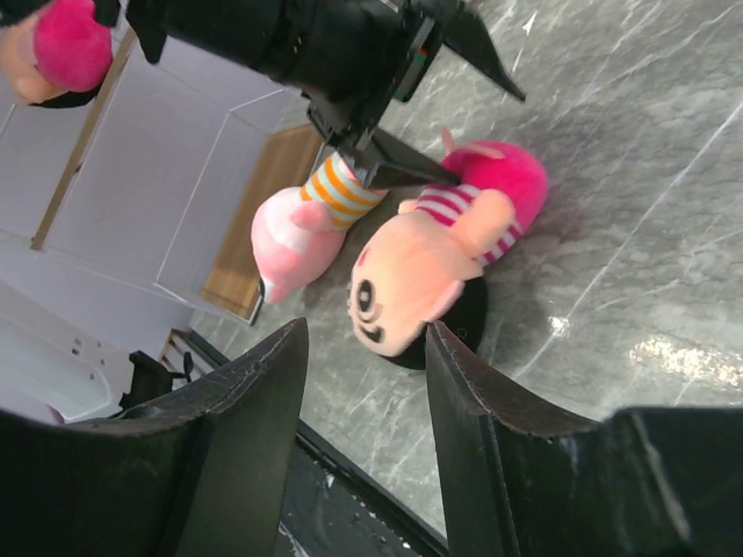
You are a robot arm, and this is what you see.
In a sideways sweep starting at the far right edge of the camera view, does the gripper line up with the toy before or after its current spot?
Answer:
After.
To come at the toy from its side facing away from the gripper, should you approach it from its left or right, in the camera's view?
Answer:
Left.
